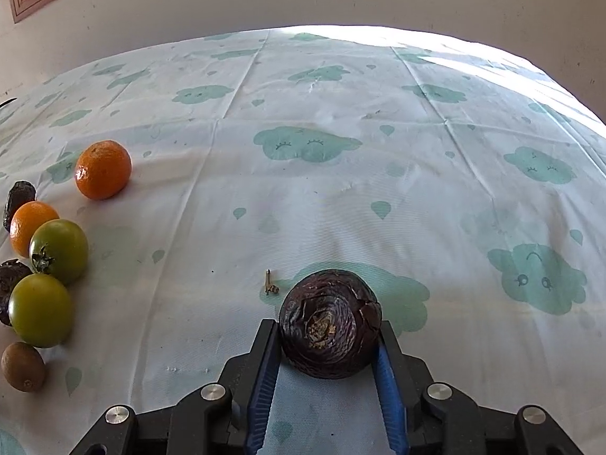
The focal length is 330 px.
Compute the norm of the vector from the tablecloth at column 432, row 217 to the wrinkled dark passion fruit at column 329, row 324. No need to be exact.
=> 96 millimeters
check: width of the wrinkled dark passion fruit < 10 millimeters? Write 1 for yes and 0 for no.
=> 0
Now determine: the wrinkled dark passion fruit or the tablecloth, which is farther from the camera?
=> the tablecloth
